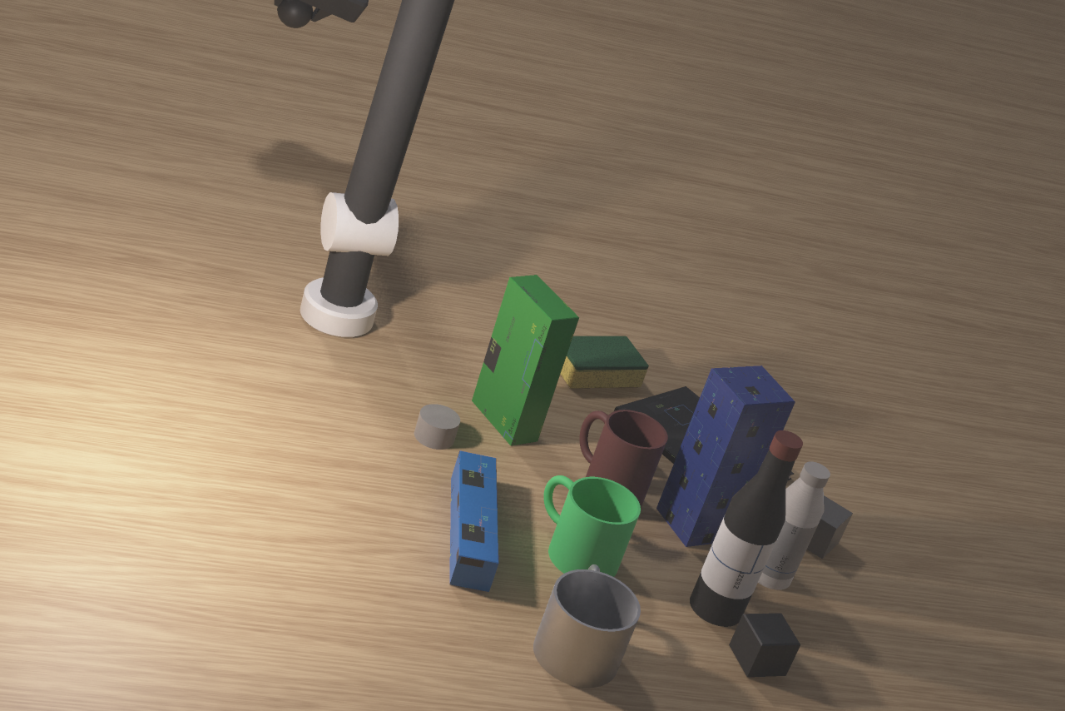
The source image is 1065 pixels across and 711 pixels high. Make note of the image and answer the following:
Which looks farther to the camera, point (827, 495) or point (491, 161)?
point (491, 161)

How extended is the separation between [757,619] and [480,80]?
1.40 meters

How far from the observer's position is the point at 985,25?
397.5cm

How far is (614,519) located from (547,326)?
0.756 ft

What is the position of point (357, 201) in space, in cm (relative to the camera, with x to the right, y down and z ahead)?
(-20.8, -18.2, 194.4)

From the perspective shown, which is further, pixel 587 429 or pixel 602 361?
pixel 602 361

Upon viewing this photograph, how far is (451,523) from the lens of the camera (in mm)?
1771

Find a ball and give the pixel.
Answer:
(294, 13)

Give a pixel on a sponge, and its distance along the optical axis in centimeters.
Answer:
[603, 363], 208.1 centimeters

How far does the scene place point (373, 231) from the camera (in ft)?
6.45

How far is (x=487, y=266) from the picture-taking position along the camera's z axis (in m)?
2.29

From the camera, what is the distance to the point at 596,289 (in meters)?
2.32

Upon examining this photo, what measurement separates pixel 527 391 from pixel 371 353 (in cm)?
23.5

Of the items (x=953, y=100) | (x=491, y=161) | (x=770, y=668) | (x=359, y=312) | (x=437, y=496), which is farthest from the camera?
(x=953, y=100)

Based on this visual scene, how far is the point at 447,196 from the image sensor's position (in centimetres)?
243.2

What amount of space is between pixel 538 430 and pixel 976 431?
689mm

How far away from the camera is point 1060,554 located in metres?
2.06

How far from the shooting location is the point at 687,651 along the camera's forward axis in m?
1.71

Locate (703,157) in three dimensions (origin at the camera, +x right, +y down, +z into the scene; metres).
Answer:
(0.294, -0.340, 2.817)
